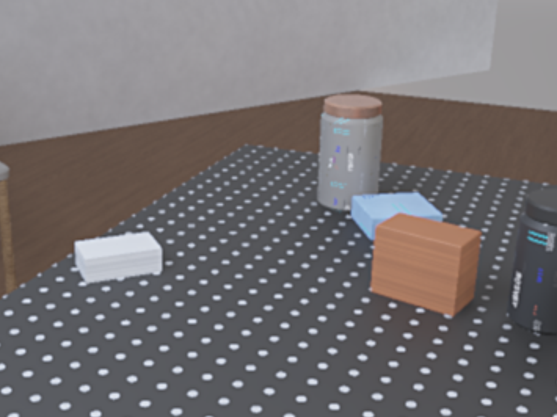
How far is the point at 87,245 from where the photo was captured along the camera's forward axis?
823 millimetres

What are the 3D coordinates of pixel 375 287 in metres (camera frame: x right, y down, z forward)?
(0.093, 0.076, 0.793)

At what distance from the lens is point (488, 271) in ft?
2.79

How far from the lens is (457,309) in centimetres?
75.8

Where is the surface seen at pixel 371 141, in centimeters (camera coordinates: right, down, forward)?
(10.8, -7.7, 97.1)

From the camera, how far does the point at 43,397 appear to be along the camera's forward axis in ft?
2.02

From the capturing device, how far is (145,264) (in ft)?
2.69

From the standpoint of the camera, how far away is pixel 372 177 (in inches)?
39.03

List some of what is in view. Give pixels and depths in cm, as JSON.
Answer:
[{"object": "jar", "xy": [349, 151], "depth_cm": 96.9}, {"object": "block", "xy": [118, 257], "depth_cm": 80.5}]

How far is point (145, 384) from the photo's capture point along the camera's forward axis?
63.4 cm

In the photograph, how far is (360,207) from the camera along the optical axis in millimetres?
955
